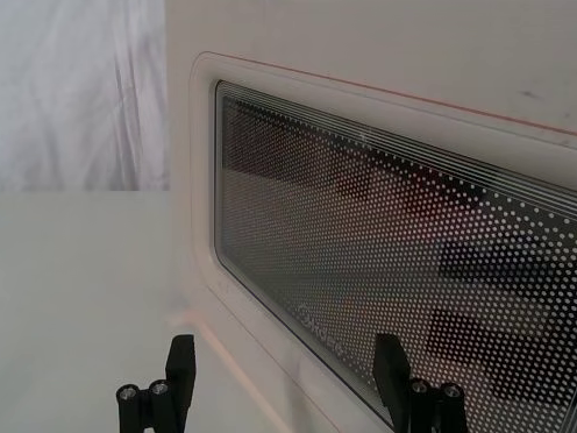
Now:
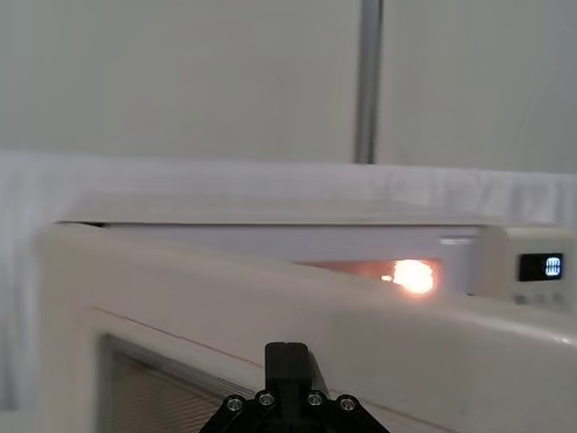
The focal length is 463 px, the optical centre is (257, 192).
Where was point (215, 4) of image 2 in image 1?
out of view
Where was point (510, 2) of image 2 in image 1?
out of view
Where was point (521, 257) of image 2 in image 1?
out of view
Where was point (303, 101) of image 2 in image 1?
out of view
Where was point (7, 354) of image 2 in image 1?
[128, 147]
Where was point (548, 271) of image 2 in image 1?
out of view
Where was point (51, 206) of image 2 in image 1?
[157, 8]
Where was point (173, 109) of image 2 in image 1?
out of view
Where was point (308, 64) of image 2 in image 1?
out of view
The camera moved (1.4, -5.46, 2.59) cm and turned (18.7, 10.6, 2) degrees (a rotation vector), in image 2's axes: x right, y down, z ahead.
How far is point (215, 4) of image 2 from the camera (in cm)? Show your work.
In image 1: out of view, so can't triangulate
Depth by eye ~ 84.5 cm
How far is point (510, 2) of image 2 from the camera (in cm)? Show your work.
In image 1: out of view, so can't triangulate
Depth by eye ~ 100.6 cm
